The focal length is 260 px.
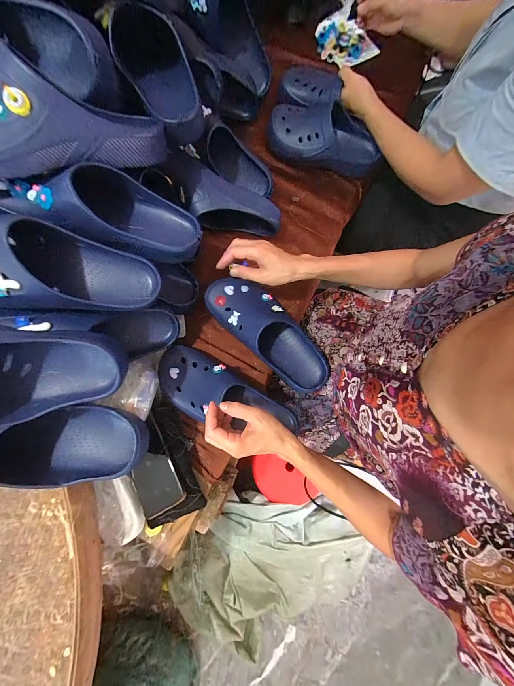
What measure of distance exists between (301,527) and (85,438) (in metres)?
0.804

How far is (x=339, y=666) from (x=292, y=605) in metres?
0.456

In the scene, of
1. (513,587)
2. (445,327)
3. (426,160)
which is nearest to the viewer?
(513,587)

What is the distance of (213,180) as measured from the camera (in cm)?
50.3

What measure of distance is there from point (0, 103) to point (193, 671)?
1630 mm

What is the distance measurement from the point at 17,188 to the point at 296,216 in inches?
19.56

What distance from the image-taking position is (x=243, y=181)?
53.1cm

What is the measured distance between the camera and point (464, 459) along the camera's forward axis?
19.4cm

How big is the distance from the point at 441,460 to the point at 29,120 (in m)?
0.567

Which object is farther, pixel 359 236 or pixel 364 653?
pixel 364 653

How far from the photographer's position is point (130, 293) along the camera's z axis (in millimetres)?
392

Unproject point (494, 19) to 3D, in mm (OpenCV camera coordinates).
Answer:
(395, -538, 427)

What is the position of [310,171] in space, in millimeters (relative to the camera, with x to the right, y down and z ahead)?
(128, -405, 605)

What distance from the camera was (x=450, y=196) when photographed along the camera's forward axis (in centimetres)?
51.6

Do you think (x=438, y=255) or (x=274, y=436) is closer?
(x=274, y=436)

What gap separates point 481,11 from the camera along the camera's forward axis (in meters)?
0.603

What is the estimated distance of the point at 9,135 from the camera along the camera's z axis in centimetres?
30.7

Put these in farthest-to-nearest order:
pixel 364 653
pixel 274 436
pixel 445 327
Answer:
1. pixel 364 653
2. pixel 274 436
3. pixel 445 327

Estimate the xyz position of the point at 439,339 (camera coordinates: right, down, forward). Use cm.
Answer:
(18.2, -0.3, 25.6)

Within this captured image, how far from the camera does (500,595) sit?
0.516 ft

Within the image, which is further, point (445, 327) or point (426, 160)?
point (426, 160)

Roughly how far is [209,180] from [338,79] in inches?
15.36

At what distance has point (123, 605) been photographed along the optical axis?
1.004 meters
